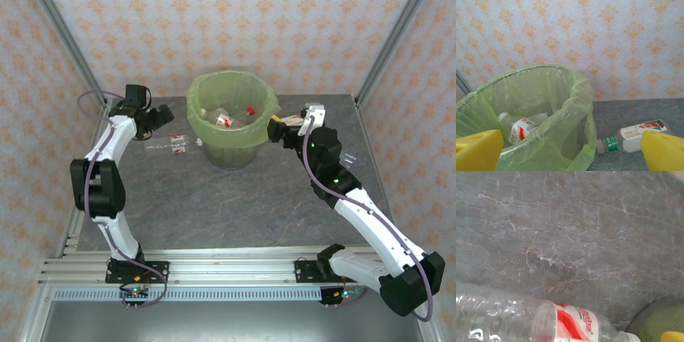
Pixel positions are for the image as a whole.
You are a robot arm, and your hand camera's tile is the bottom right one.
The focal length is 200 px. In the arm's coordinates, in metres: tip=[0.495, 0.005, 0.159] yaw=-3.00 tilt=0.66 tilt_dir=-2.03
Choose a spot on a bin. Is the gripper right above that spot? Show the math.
Bin: pixel (682, 316)
Going straight down, the gripper lands at: (517, 313)
Error right in the picture ~ 0.182 m
Error up in the picture ~ -0.015 m
Picture right, in the arm's axes = (cos(yaw), sin(yaw)) = (cos(-3.00), sin(-3.00)) = (-0.990, -0.141)
Picture up, in the arm's axes = (-sin(yaw), cos(yaw)) = (0.141, -0.990)
Move = error right * picture right + error up * picture up = 0.182 * (-0.990, -0.141) + (-0.015) * (0.141, -0.990) = (-0.182, -0.011) m
Goal = tip + move = (0.495, 0.005) + (-0.182, -0.011) = (0.313, -0.006) m
Distance to move = sqrt((-0.182)**2 + (-0.011)**2) = 0.182 m
Lined up (within 0.02 m)? 0.182 >= 0.02, so no
